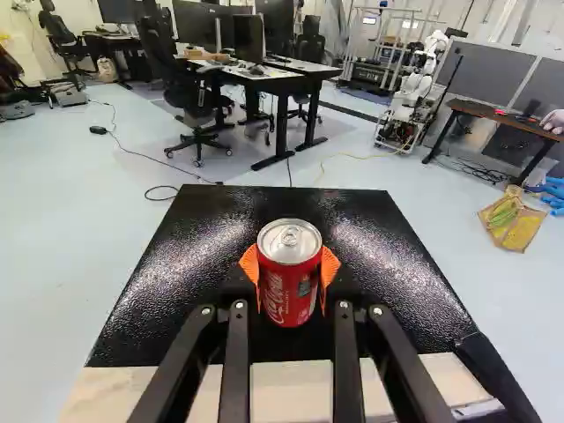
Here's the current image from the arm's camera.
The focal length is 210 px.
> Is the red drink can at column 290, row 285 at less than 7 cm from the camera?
no
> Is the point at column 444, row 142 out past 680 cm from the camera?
no
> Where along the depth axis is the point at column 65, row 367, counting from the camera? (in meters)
It's about 0.808 m away.
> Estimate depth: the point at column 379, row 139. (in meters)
2.699 m or so.
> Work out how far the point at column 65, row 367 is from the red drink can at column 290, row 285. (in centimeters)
Roughly 123.8 cm in a straight line.
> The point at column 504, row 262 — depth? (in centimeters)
It's roughly 145.1 cm from the lens.
